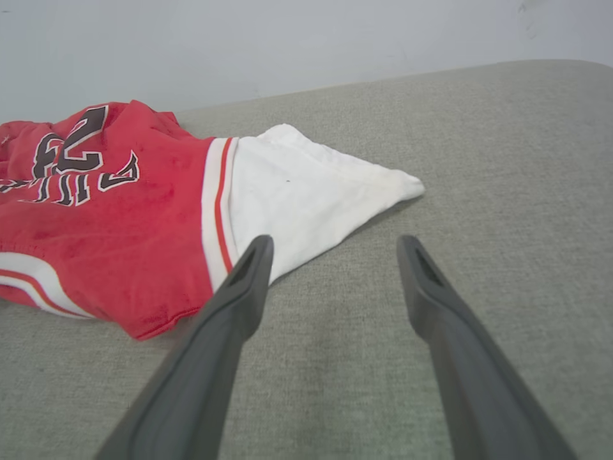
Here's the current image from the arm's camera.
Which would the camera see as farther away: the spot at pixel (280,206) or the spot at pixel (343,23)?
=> the spot at pixel (343,23)
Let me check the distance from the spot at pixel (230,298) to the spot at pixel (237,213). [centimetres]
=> 11.9 centimeters
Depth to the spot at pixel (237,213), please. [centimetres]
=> 19.4 centimeters
